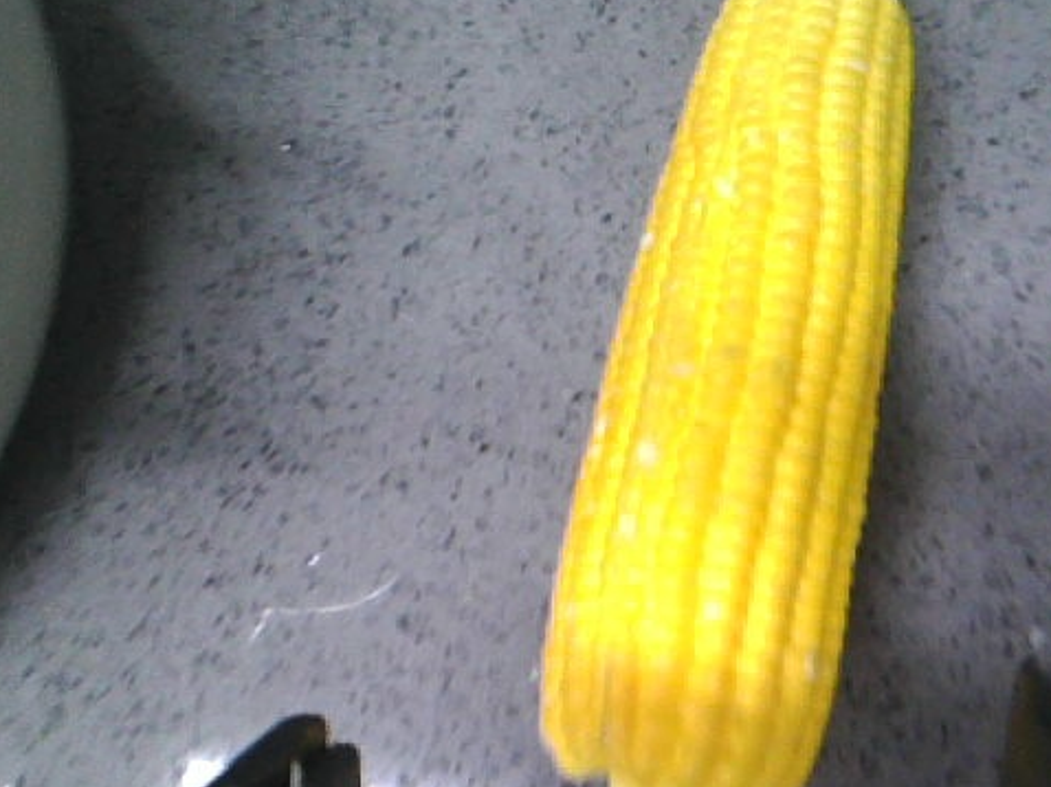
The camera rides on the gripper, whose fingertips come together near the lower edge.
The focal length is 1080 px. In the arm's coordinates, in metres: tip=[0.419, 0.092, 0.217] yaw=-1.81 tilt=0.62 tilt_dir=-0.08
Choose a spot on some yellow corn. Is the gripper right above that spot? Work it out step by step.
Yellow corn: pixel (700, 592)
Where the gripper would land: (724, 779)
Offset right in the picture: about -0.002 m
Offset up in the picture: about 0.030 m
Picture right, in the arm's axes = (cos(yaw), sin(yaw)) = (cos(-1.81), sin(-1.81)) = (-0.237, -0.972)
Picture up, in the arm's axes = (-sin(yaw), cos(yaw)) = (0.972, -0.237)
Move = offset right * picture right + offset up * picture up = -0.002 * (-0.237, -0.972) + 0.030 * (0.972, -0.237) = (0.030, -0.005) m
New position = tip + move = (0.419, 0.092) + (0.030, -0.005) = (0.449, 0.087) m
Length of the move = sqrt(0.030^2 + (-0.005)^2) = 0.030 m
Lined up (within 0.02 m)? 0.030 >= 0.02, so no
